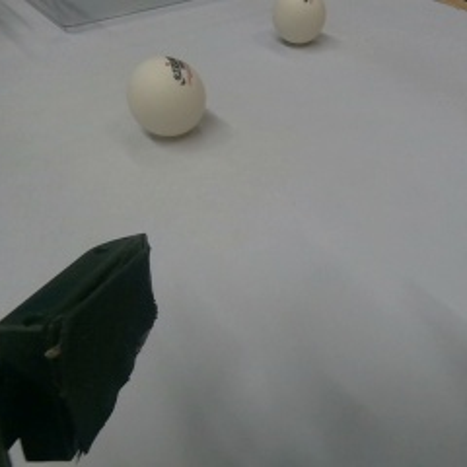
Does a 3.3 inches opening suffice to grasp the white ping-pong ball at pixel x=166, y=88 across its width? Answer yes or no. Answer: yes
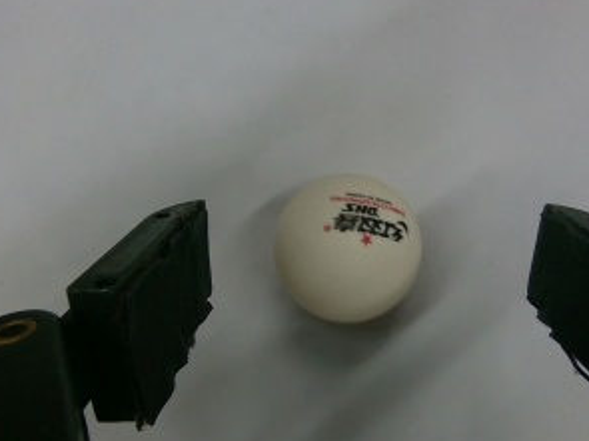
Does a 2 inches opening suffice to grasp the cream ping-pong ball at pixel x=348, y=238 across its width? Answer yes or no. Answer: yes
